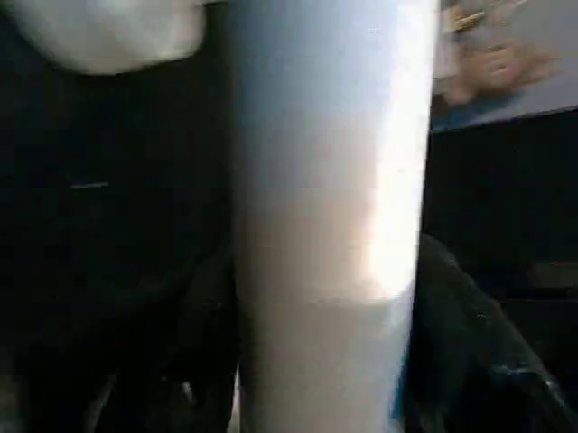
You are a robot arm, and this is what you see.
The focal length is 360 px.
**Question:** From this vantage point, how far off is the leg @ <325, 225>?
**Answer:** 7 cm

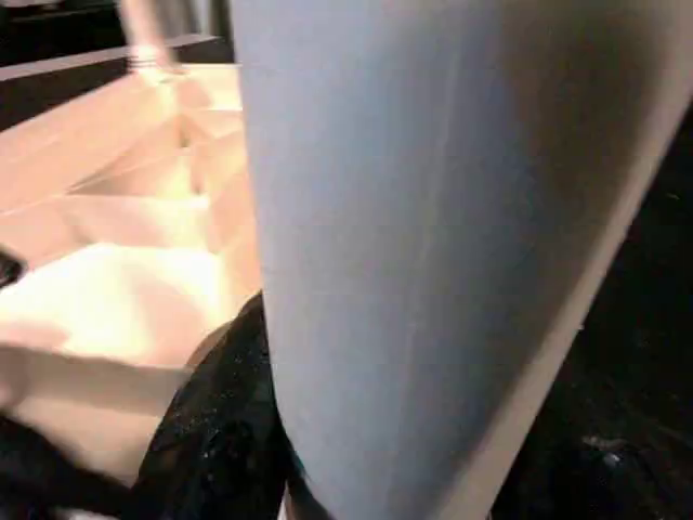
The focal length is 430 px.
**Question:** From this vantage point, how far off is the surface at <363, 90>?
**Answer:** 4 cm

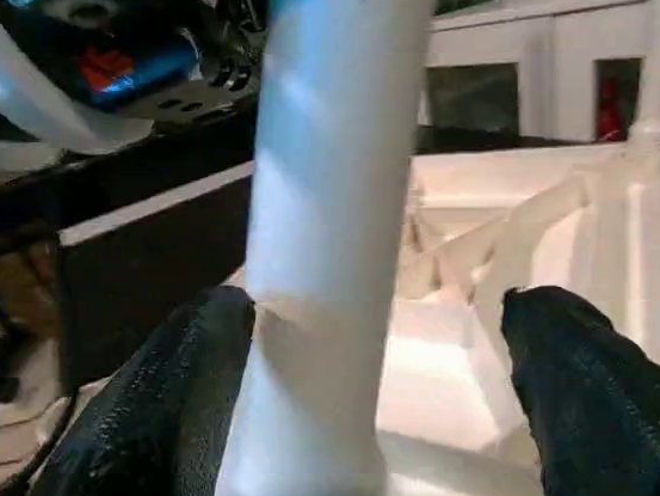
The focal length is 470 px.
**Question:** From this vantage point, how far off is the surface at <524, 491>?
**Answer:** 20 cm

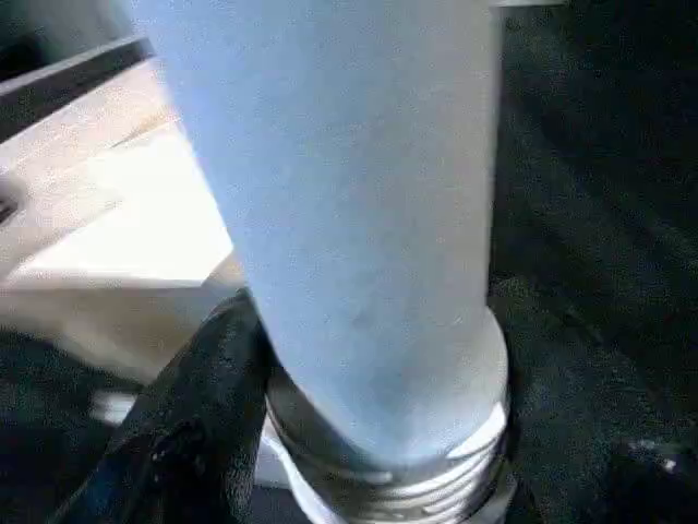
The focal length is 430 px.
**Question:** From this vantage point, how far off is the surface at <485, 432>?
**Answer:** 8 cm

